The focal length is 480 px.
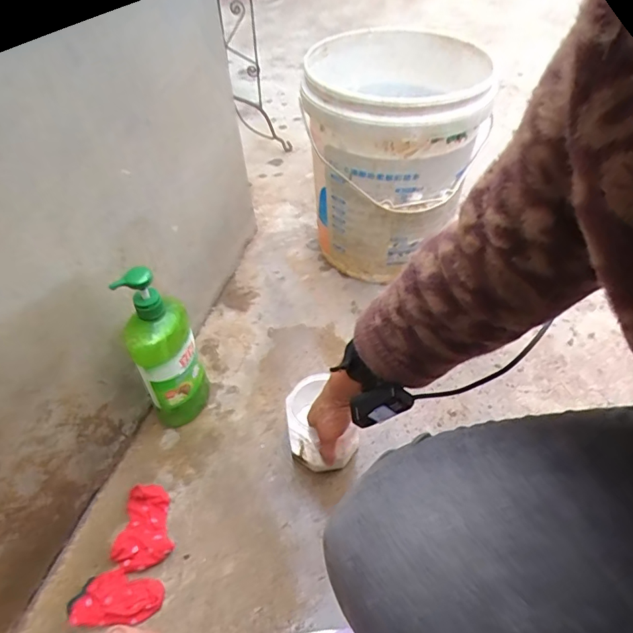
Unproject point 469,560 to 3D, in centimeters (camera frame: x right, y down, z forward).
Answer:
(7.9, 12.6, 25.0)

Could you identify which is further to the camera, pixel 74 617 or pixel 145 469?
pixel 145 469

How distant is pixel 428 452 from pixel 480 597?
83 mm

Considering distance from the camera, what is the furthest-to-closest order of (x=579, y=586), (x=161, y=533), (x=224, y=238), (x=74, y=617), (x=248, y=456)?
(x=224, y=238) > (x=248, y=456) > (x=161, y=533) > (x=74, y=617) > (x=579, y=586)

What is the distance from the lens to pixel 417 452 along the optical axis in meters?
0.306

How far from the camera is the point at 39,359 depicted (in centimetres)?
53.9

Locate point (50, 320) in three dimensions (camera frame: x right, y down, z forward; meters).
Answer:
(-0.301, 0.005, 0.544)

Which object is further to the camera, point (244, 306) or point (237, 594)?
point (244, 306)

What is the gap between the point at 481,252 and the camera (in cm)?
32.9

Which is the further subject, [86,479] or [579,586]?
[86,479]

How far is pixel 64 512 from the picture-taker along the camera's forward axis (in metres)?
0.614

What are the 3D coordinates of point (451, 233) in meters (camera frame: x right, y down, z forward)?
(0.106, -0.065, 0.376)

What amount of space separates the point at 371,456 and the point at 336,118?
1.672ft

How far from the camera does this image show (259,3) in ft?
6.693

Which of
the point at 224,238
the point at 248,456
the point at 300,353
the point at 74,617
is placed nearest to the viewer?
the point at 74,617

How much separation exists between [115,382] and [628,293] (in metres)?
0.626

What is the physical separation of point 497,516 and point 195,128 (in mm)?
753

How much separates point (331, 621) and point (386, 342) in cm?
34.3

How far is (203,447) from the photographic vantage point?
0.709 metres

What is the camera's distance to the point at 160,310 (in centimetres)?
60.7

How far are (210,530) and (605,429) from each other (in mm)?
500

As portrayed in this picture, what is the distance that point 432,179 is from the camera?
2.506 feet

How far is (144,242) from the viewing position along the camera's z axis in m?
0.700
